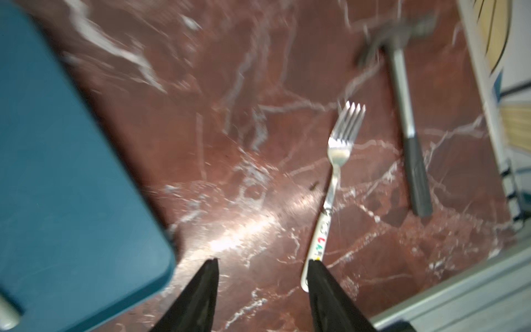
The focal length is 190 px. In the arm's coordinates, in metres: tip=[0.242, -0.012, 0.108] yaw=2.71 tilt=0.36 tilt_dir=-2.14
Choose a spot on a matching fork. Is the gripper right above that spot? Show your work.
Matching fork: at (345, 130)
Going straight down, the gripper lands at: (257, 206)
Error right in the picture ≈ 0.084 m
Error up in the picture ≈ 0.072 m
Picture right, in the arm's axes = (cos(yaw), sin(yaw)) = (cos(2.71), sin(2.71)) = (-0.908, 0.418)
Picture up, in the arm's axes = (-sin(yaw), cos(yaw)) = (-0.418, -0.908)
Move = error right · picture right + error up · picture up = 0.084 · (-0.908, 0.418) + 0.072 · (-0.418, -0.908) = (-0.106, -0.030) m
New position = tip + move = (0.242, -0.012) + (-0.106, -0.030) = (0.136, -0.042) m
Distance to move = √((-0.106)² + (-0.030)²) = 0.110 m
Lined up (within 0.02 m)? 0.110 ≥ 0.02, so no
